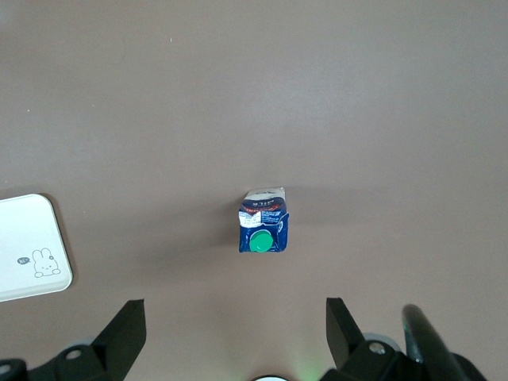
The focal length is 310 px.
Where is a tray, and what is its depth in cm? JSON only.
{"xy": [28, 246], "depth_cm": 65.9}
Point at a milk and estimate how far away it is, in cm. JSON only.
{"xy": [263, 222], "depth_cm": 44.1}
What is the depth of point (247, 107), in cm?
60.5
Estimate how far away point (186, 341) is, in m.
0.699
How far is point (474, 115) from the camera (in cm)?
59.6
